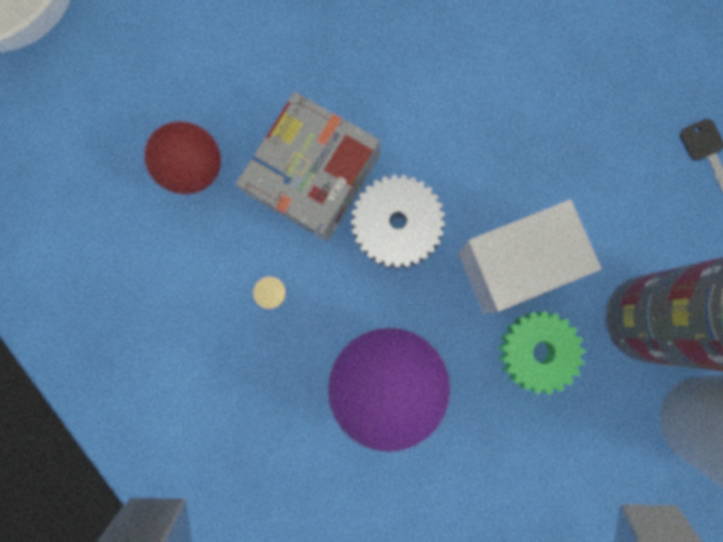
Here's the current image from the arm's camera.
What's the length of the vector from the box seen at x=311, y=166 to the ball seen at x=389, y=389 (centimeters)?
roughly 13.6 cm

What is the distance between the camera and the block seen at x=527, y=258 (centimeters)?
roughly 30.1 cm

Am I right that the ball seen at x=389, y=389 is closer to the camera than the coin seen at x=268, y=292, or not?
yes

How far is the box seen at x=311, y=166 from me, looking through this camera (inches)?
roughly 13.2 in

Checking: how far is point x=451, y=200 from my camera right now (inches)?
roughly 14.1 in

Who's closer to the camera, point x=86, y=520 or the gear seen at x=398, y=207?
the gear seen at x=398, y=207

